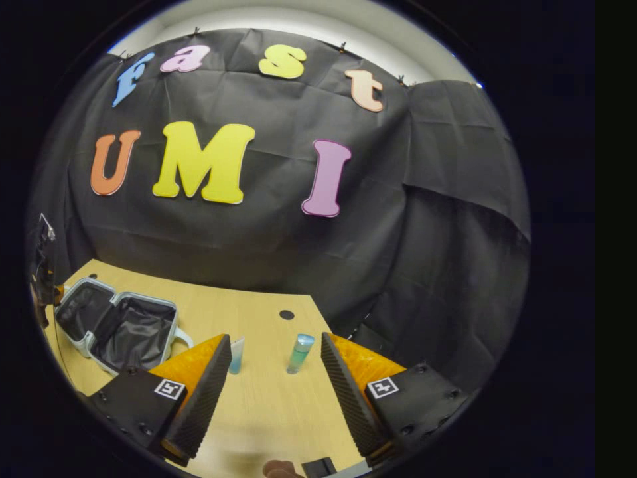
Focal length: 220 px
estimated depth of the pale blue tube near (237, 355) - 37.5 cm.
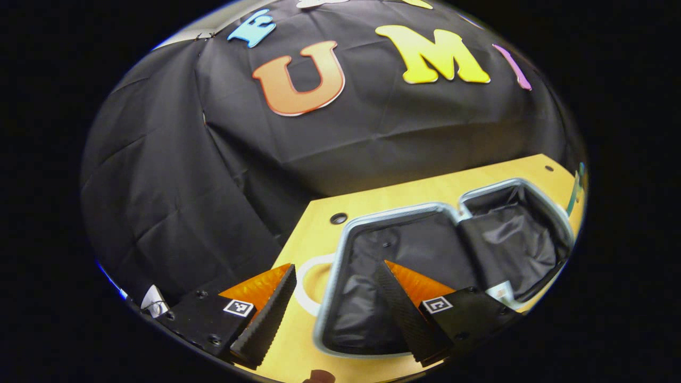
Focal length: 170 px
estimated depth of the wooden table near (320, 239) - 39.3 cm.
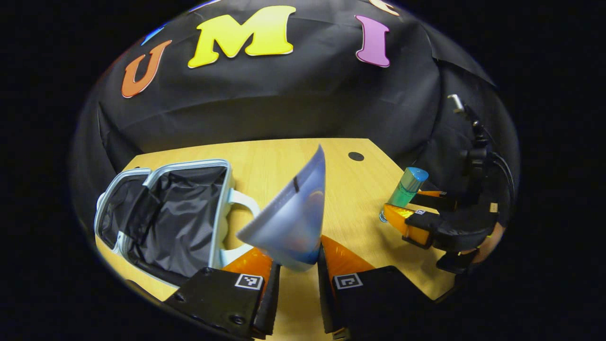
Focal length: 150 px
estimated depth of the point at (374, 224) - 25.7 cm.
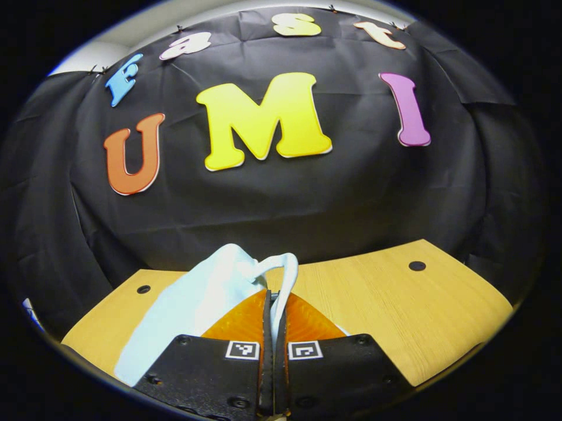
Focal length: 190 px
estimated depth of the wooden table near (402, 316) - 24.0 cm.
